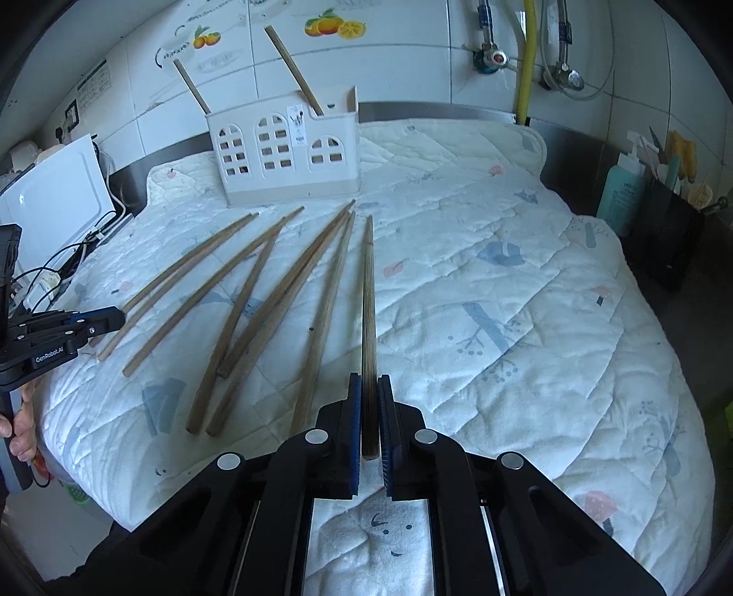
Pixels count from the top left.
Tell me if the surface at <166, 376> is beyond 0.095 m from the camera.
yes

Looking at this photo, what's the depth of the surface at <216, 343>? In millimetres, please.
~171 mm

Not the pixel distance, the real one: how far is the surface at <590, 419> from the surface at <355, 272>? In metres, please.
~0.189 m

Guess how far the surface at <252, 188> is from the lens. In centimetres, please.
~32.3 cm

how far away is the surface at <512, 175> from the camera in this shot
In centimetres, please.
~37.7 cm

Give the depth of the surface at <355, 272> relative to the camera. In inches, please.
~8.3 in

